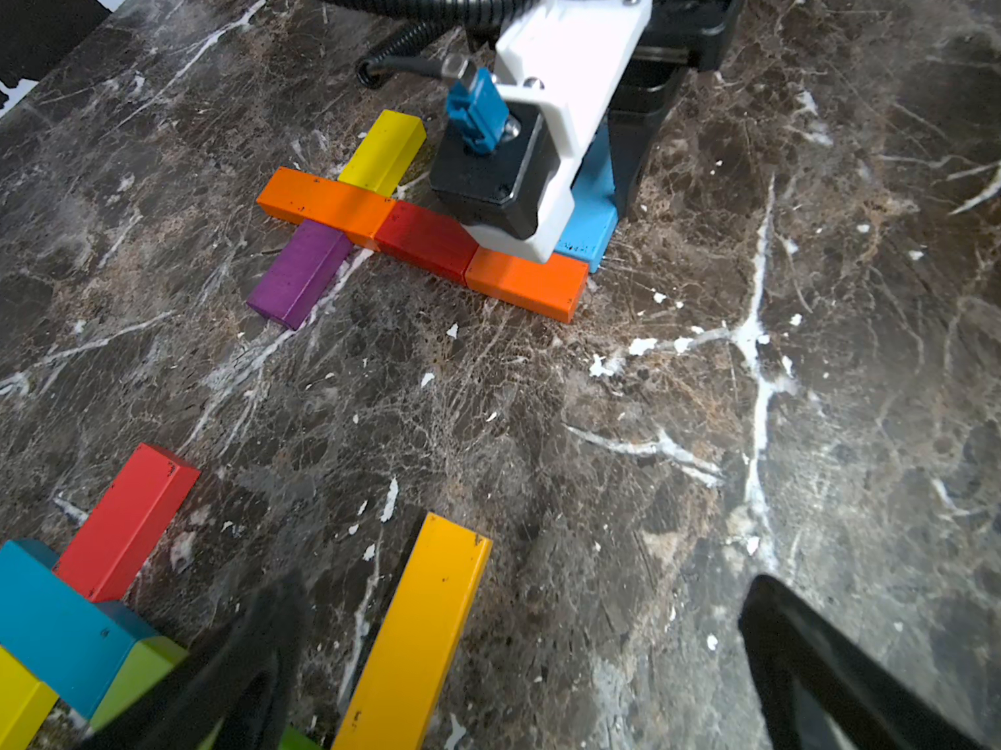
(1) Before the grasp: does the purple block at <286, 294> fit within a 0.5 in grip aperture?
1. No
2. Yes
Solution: 1
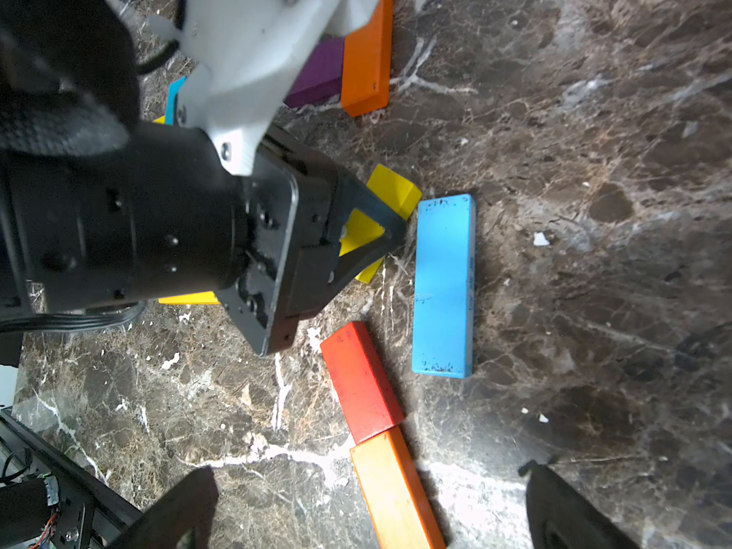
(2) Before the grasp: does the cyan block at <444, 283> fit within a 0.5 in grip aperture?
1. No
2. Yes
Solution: 1
